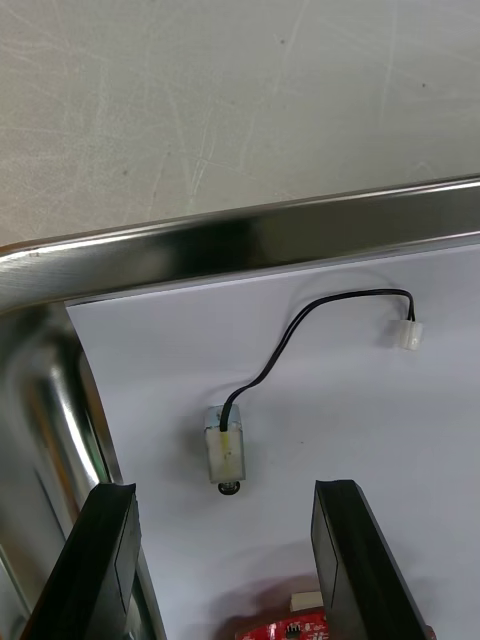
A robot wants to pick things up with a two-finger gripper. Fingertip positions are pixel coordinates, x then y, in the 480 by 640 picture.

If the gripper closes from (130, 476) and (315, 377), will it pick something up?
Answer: Yes

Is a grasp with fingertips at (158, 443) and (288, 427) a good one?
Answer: Yes

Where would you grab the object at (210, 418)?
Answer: [[167, 435], [277, 427]]

